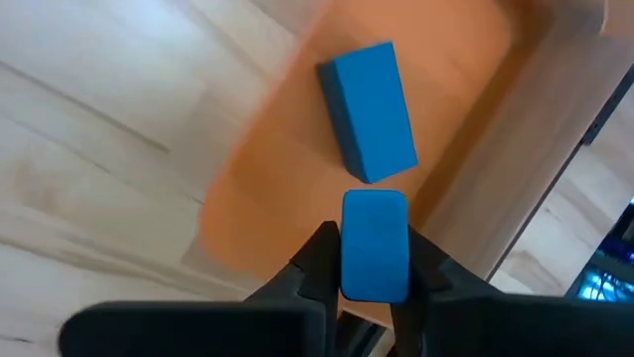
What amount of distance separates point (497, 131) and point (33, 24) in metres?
0.231

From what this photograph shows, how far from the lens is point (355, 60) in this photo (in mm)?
141

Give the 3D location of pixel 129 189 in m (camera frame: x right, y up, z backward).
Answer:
(-0.088, -0.005, -0.152)

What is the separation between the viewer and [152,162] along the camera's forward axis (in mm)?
152

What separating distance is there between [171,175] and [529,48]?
0.704 ft

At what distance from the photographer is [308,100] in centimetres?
16.6

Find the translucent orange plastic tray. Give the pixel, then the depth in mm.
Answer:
[298,179], 175 mm

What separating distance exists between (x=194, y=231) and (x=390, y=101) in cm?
11.6

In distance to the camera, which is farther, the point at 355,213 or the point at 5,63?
the point at 5,63

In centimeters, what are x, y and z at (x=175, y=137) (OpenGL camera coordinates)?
(-6.7, 1.9, -15.2)

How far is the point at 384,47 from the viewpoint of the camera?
0.142m

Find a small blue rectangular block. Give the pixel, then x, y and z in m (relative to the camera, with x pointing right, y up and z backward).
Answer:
(376,245), at (0.014, -0.015, -0.074)

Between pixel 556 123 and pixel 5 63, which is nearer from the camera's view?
pixel 5 63

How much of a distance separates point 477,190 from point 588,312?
163 mm

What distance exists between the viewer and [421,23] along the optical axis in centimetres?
17.3

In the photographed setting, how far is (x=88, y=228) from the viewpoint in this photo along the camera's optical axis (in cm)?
15.1

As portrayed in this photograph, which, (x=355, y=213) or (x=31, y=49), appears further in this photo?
(x=31, y=49)

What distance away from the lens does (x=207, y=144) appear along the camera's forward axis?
0.157 metres

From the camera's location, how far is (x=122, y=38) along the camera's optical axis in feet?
0.448
